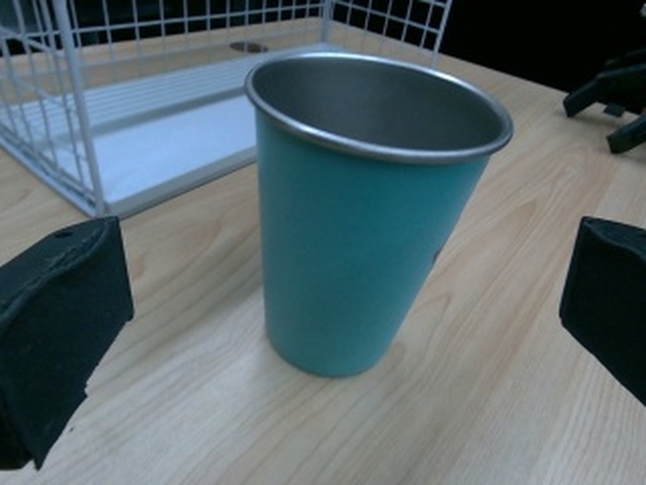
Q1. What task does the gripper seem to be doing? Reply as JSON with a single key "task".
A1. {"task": "apparently approaching the teal cup with open fingers to grasp it"}

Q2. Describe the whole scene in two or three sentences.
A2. A teal cup with a bare metal rim and a grey inside stands upright on a light wood-grain surface, between two dark gripper fingers at the left and right edges. Behind it on the left is a white wire rack or basket. The background is dark, with part of a black object at the upper right.

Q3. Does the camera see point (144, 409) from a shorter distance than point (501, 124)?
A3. no

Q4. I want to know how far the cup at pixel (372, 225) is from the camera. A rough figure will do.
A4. approximately 13 centimetres

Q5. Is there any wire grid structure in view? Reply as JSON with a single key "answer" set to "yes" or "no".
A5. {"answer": "yes"}

